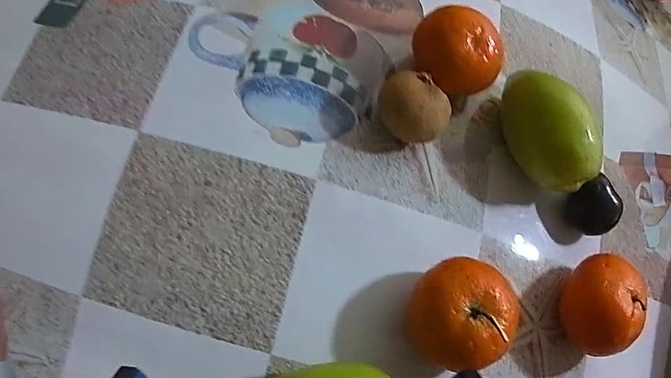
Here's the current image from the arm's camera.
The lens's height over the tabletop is 14.0 centimetres.
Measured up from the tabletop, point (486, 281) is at 2.7 centimetres.
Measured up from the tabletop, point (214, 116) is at 0.0 centimetres.
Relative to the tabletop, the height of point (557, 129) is 3.1 centimetres.
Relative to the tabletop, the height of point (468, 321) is 2.7 centimetres.
